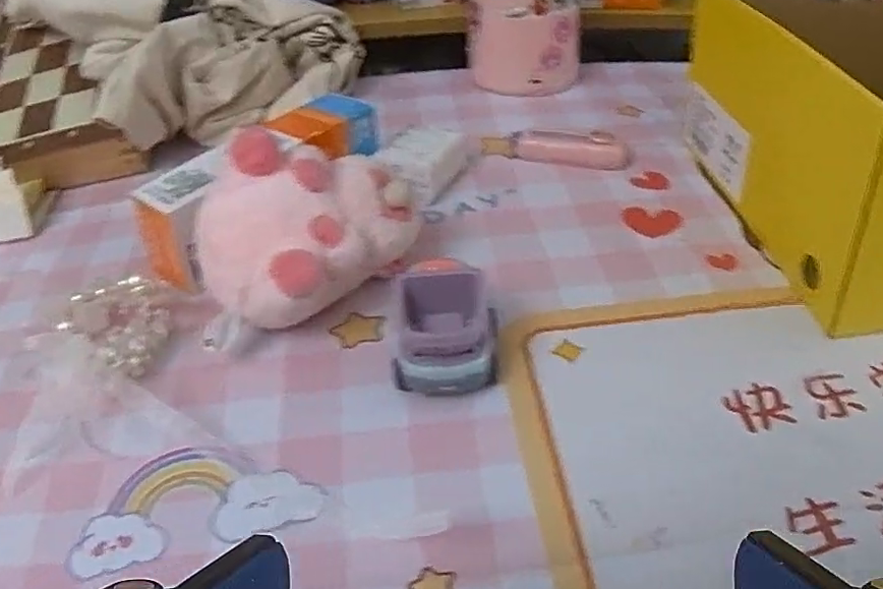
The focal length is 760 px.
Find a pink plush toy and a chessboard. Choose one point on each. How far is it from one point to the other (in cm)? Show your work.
Pink plush toy: pixel (294, 228), depth ≈ 31.4 cm
Chessboard: pixel (34, 105), depth ≈ 44.5 cm
Offset in the image plane ≈ 28.1 cm
Depth offset = 44.5 - 31.4 = 13.1 cm
Total distance = √(offset in the image plane² + depth offset²) = √(28.1² + 13.1²) = 31.0 cm
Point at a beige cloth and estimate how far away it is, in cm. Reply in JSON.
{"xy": [254, 54], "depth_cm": 48.7}
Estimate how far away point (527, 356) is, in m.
0.34
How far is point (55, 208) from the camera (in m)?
0.46
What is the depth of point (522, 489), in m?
0.28
